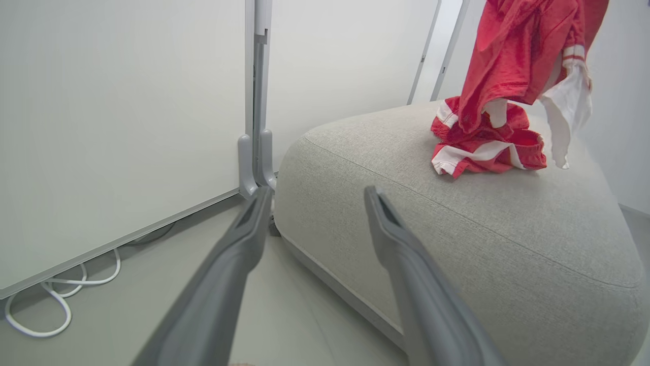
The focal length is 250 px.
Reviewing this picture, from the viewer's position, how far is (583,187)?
0.37m

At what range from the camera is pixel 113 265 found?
54.0 centimetres

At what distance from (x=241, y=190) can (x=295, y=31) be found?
474 mm

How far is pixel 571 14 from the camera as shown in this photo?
239 mm

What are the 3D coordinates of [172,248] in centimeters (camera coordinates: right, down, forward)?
(-37.8, 18.2, 60.9)

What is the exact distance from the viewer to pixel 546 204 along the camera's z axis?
312 mm

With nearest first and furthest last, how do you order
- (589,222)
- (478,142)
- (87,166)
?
(589,222), (478,142), (87,166)

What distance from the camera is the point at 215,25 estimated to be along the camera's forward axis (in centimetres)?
50.3

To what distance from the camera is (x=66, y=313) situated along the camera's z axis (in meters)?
0.44

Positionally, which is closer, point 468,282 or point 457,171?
point 468,282

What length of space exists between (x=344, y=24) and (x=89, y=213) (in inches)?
32.44

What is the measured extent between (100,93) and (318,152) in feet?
1.24

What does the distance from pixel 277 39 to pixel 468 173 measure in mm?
553

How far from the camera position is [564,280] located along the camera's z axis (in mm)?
249

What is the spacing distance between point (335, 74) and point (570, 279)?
0.80 meters

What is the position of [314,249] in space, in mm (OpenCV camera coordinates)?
(-21, 143, 479)

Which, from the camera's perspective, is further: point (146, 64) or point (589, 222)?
point (146, 64)

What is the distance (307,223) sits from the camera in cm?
47.1

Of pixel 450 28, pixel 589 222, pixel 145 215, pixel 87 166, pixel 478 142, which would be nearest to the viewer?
pixel 589 222

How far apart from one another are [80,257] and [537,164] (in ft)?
2.72

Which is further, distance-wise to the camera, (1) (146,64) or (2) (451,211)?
(1) (146,64)

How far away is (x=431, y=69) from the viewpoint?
1319 millimetres

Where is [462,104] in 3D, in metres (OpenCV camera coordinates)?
(0.187, -0.096, 0.336)
